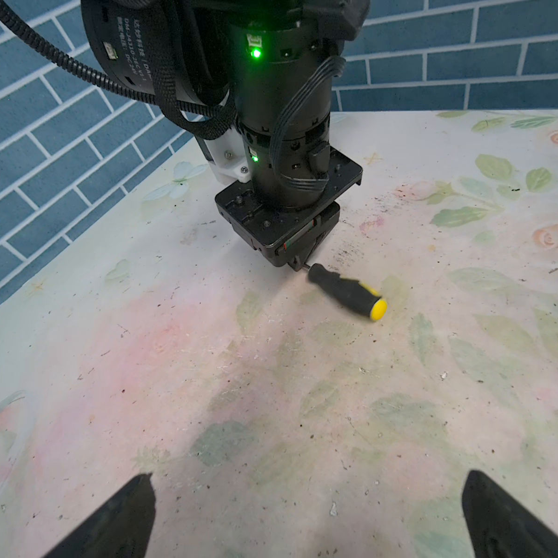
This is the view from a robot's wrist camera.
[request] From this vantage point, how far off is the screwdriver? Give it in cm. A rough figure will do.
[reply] 27 centimeters
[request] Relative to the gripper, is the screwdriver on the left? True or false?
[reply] false
